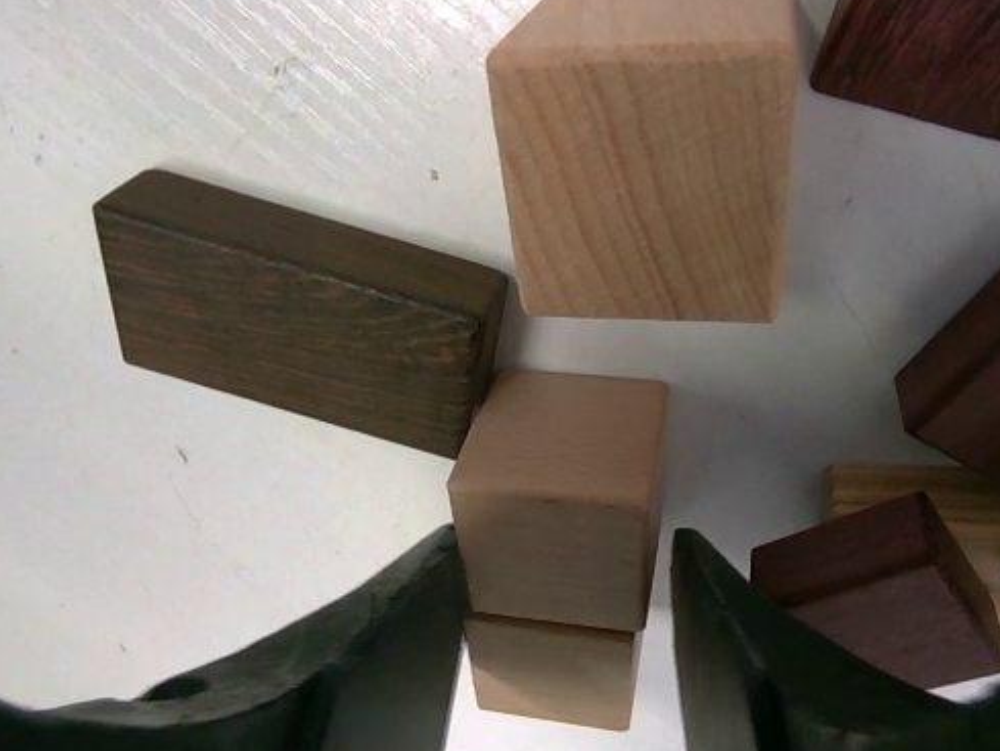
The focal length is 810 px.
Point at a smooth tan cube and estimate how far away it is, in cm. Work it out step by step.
Position in the image: (643, 101)
Endpoints: (500, 151), (790, 151)
Span in pixels = 790 - 500 = 290 px
True span ≈ 2.9 cm
Distance from the camera = focal length · true span / span in pixels = 810 · 2.9 / 290 = 8.1 cm
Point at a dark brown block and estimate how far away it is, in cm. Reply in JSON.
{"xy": [315, 316], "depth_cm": 12.0}
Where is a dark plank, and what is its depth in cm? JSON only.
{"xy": [992, 48], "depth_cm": 8.2}
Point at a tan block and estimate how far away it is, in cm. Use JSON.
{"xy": [569, 674], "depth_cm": 14.3}
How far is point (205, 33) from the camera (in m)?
0.109
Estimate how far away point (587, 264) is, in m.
0.090
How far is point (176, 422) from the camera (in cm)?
16.1
